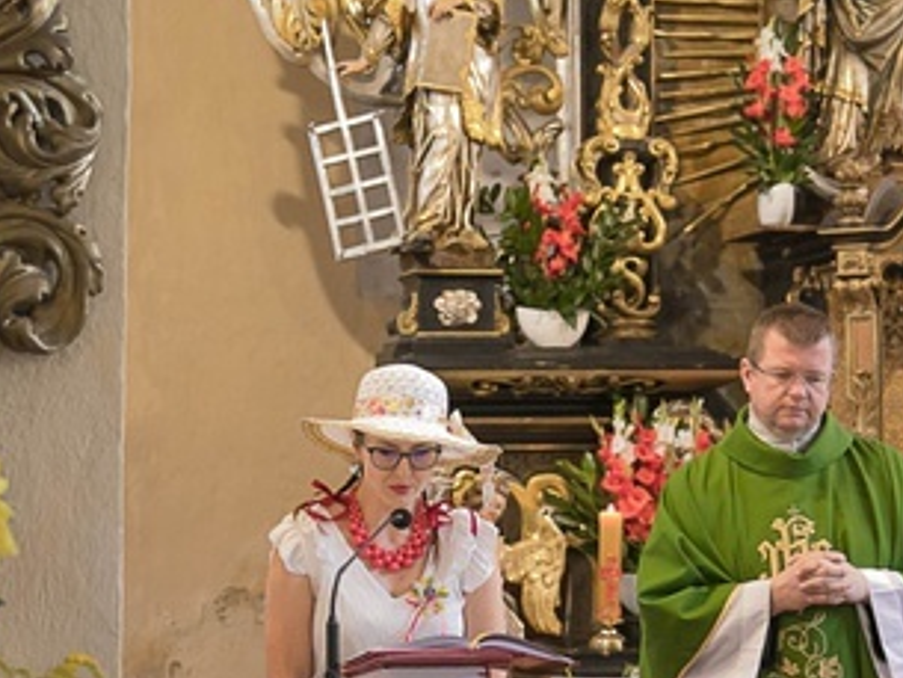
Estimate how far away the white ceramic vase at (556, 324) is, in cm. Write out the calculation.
Edges: (515, 319), (589, 324)
Real size ≈ 27.8 cm
Size in pixels = √((589 − 515)² + (324 − 319)²) = 74 px
Focal length ≈ 2380 px
Distance = focal length × real size ÷ size in pixels = 2380 × 27.8 ÷ 74 = 894.1 cm
